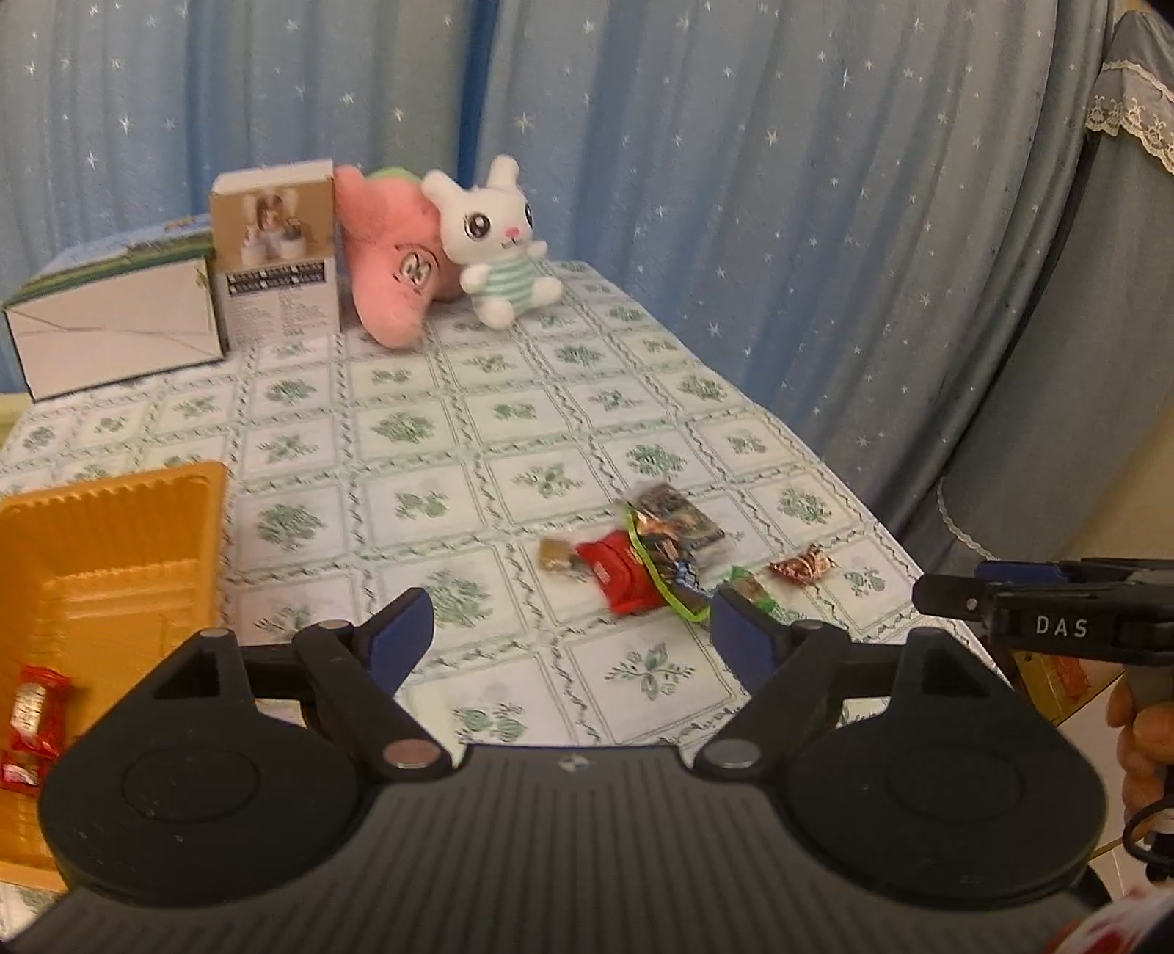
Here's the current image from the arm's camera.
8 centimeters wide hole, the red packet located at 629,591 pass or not yes
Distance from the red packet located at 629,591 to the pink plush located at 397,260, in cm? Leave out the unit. 43.2
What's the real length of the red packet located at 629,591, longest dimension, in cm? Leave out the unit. 5.5
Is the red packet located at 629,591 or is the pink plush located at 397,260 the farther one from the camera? pink plush
